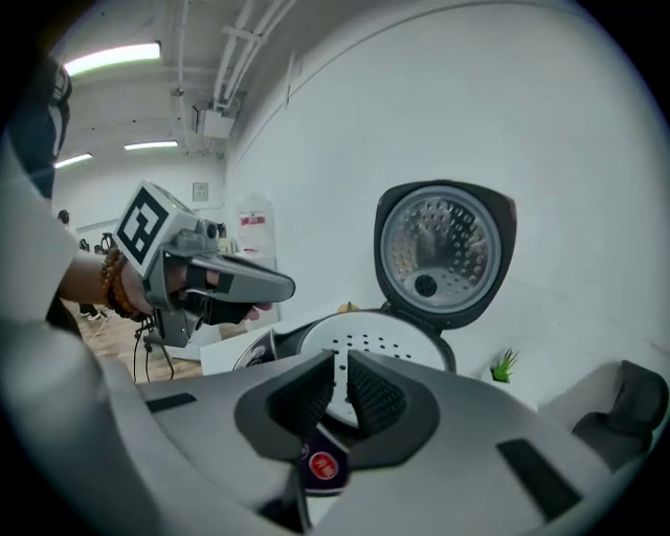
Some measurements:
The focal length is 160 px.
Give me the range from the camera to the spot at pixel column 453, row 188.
205 mm
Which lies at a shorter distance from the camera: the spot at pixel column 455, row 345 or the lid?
the lid
